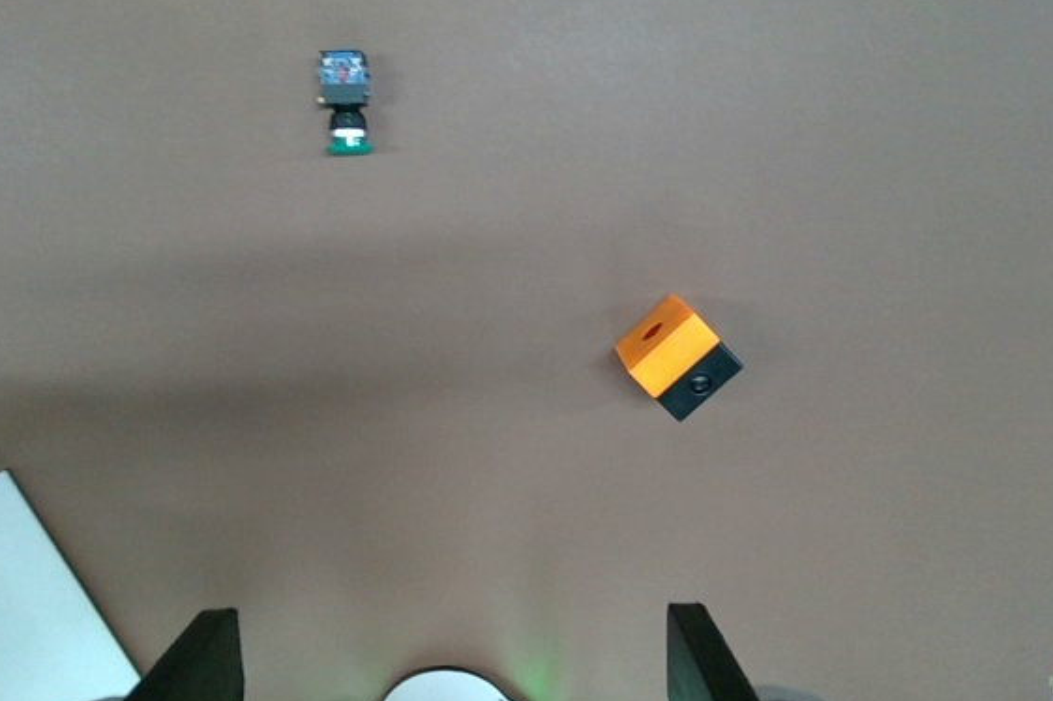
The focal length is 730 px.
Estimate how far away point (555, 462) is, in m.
0.698
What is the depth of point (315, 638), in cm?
75.4
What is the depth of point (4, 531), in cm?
65.1
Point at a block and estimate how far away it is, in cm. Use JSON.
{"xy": [675, 355], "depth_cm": 58.8}
